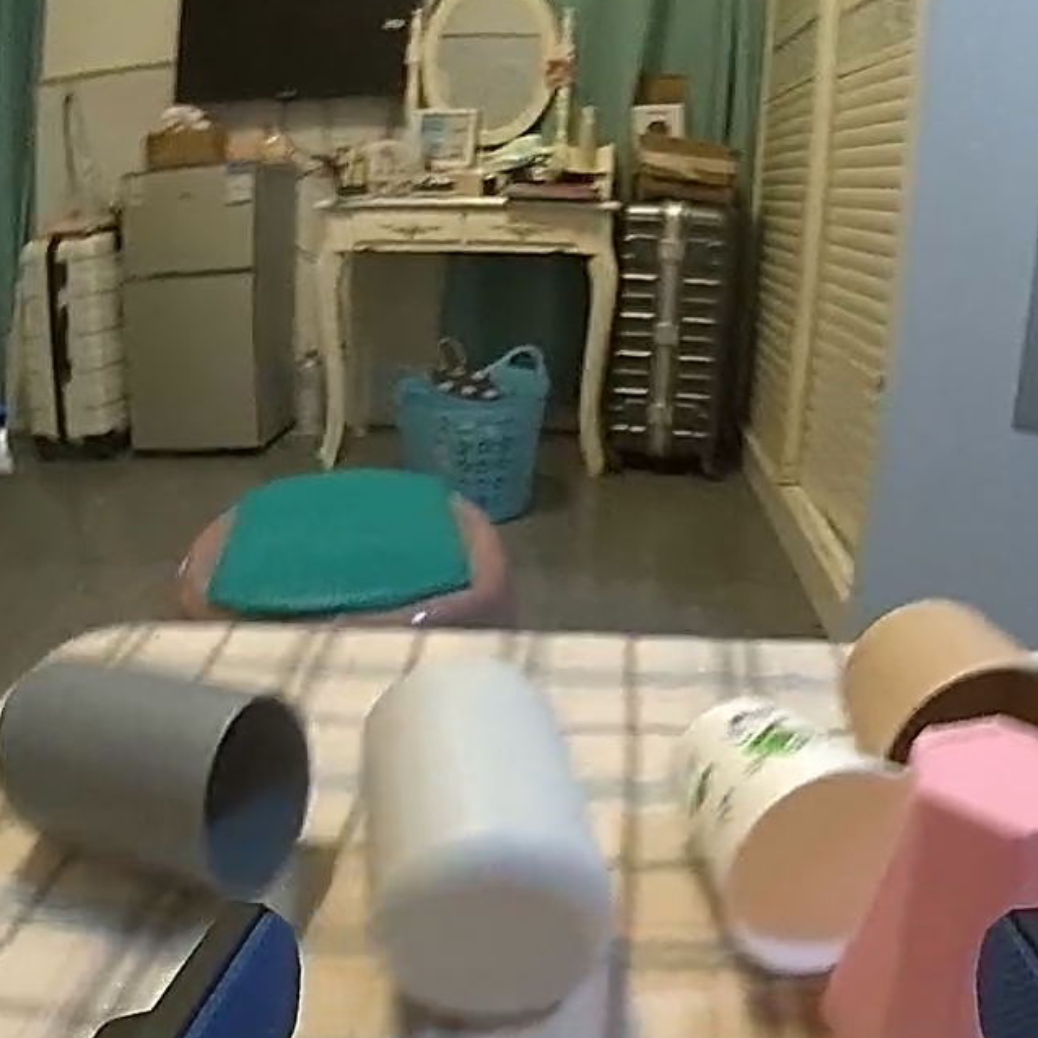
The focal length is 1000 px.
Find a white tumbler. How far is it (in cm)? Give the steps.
Pixel: (487, 876)
Edge pixels: (368, 843), (591, 834)
Span in the image = √((591 − 368)² + (843 − 834)²) = 223 px
Actual span ≈ 6.1 cm
Distance from the camera = focal length × actual span ÷ span in the image = 1000 × 6.1 ÷ 223 = 27.4 cm
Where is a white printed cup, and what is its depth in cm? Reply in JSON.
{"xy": [794, 817], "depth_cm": 27.7}
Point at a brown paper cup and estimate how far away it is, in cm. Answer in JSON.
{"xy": [929, 662], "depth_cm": 33.2}
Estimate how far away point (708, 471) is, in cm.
260.6
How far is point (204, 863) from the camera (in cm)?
28.1
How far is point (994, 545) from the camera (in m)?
1.484
